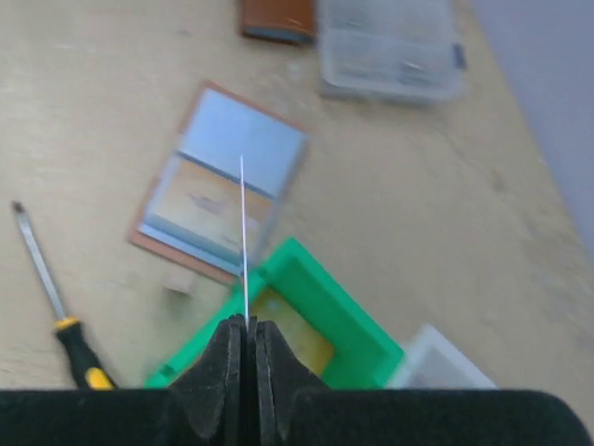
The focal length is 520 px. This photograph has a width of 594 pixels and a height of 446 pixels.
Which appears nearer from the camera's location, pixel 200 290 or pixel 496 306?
pixel 200 290

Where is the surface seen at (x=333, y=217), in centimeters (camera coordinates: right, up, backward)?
(3.2, 0.5, -47.0)

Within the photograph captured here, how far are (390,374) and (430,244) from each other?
0.168m

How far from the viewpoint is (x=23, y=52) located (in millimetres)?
403

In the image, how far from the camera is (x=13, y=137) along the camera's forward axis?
0.386 metres

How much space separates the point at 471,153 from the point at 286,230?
223 mm

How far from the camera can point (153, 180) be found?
0.418m

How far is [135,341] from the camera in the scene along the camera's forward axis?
0.387 metres

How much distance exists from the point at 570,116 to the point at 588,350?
0.234m

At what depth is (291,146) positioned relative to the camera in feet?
1.457

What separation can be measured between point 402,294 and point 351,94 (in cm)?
19.2

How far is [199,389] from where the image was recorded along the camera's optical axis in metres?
0.082

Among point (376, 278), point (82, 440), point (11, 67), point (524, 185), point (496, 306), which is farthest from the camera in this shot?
point (524, 185)

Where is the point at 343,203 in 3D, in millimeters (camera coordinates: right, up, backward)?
(41, 18, -477)

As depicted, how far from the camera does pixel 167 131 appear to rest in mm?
432

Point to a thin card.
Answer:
[243, 220]

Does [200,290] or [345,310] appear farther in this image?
[200,290]

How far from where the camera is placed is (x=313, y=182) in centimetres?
47.1
